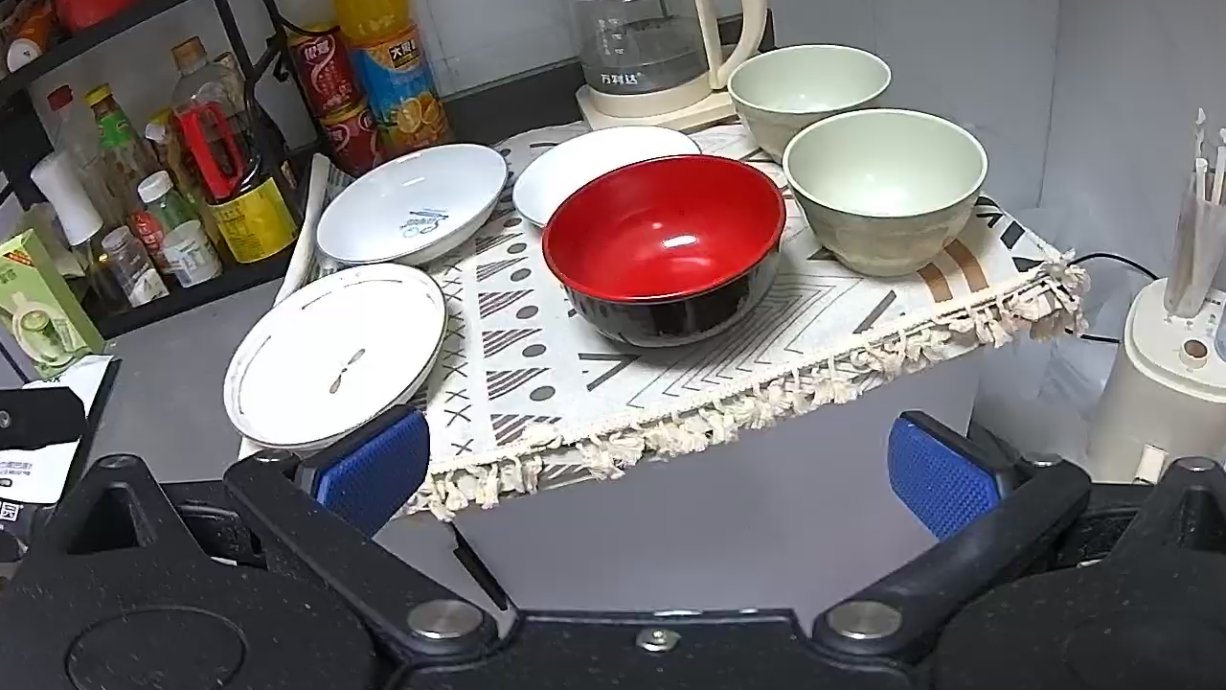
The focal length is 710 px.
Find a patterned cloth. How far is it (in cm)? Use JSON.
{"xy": [527, 399], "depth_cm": 46.5}
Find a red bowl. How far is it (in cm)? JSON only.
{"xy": [665, 252], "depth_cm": 53.1}
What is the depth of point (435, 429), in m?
0.452
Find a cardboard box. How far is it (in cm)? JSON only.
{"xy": [48, 308], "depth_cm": 54.7}
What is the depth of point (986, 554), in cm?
6.5
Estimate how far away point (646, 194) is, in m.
0.537
